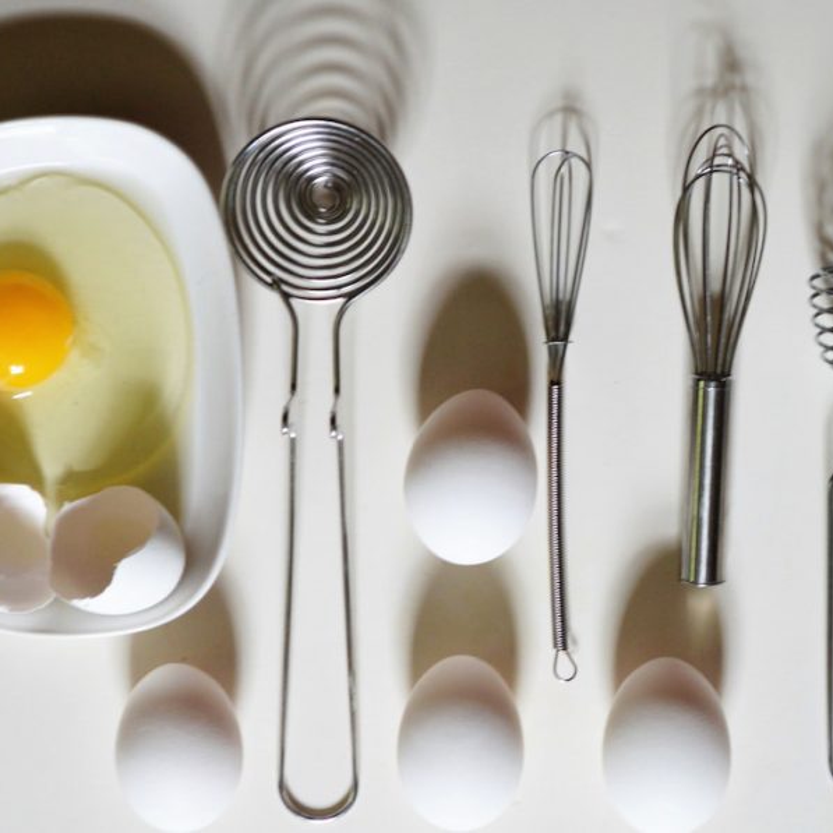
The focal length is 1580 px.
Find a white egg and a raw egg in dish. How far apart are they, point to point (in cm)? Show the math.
White egg: at (470, 479), depth ≈ 48.6 cm
Raw egg in dish: at (62, 343), depth ≈ 51.4 cm
Offset in the image plane ≈ 14.2 cm
Depth offset = 51.4 - 48.6 = 2.8 cm
Distance = √(offset in the image plane² + depth offset²) = √(14.2² + 2.8²) = 14.5 cm
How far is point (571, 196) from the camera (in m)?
0.530
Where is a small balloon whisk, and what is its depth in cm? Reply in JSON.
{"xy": [557, 311], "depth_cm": 52.4}
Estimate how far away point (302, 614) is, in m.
0.527
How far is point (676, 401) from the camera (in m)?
0.528
